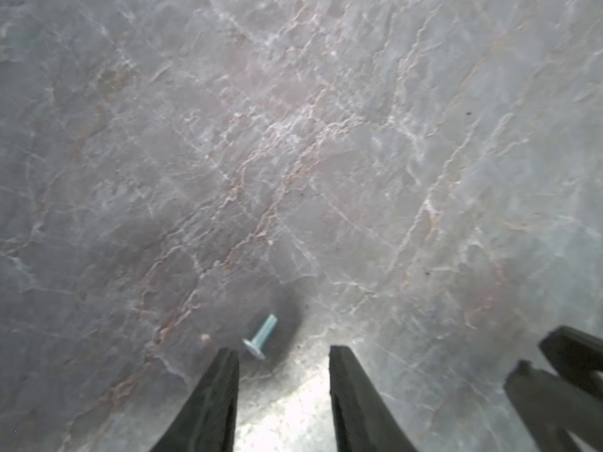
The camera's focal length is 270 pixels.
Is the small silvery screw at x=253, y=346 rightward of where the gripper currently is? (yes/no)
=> no
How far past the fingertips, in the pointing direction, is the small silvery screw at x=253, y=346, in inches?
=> 0.6 in
